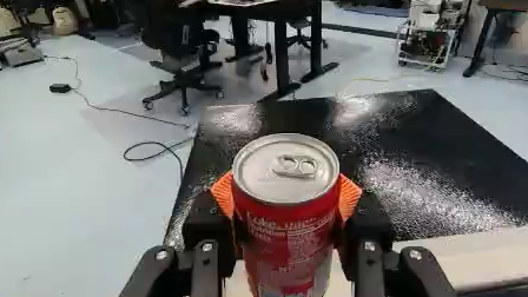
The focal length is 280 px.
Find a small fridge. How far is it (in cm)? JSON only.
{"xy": [407, 163], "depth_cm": 39.0}
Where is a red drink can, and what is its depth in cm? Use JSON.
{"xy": [288, 245], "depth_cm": 14.2}
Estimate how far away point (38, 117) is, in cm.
219.9
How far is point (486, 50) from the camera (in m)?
2.874
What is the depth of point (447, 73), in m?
2.735
